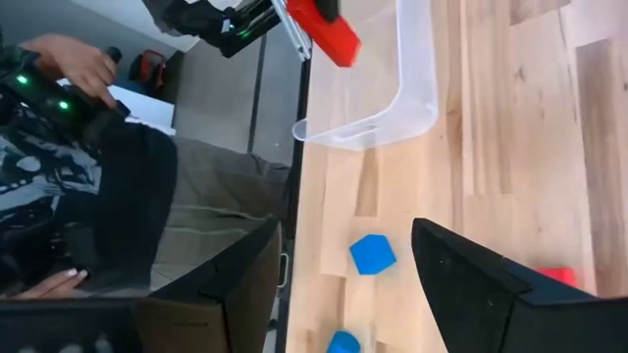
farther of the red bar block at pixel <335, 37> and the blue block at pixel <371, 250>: The blue block.
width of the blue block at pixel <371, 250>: 4 cm.
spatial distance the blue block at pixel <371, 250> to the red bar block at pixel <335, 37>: 20 cm.
